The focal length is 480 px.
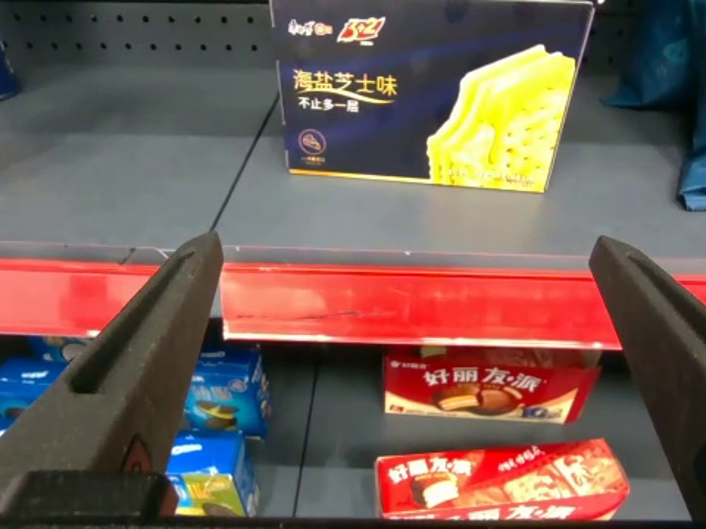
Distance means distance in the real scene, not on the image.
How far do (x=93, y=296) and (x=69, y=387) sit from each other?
0.202 meters

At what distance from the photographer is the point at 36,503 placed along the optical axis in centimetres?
5.9

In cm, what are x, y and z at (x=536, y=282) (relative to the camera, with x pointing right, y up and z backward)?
(9.5, -0.9, -24.5)

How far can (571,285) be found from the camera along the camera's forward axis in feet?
0.800

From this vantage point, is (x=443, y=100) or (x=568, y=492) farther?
(x=568, y=492)

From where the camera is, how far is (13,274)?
10.07 inches

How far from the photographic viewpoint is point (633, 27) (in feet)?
1.610

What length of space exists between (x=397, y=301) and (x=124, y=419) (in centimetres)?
18.9

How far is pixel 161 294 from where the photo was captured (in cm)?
10.0

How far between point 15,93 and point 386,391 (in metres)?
0.503

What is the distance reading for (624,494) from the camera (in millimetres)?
456

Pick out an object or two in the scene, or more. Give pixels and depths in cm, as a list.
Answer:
- yellow biscuit box (430,88): 29.9 cm

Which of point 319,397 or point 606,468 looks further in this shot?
point 319,397

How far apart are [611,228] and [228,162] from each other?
0.250 meters

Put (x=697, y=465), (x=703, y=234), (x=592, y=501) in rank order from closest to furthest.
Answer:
(x=697, y=465) → (x=703, y=234) → (x=592, y=501)

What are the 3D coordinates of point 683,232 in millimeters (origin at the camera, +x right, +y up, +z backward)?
(192, 18, -268)

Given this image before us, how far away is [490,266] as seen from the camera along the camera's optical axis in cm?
25.5

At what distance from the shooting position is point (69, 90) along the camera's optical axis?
0.446 m
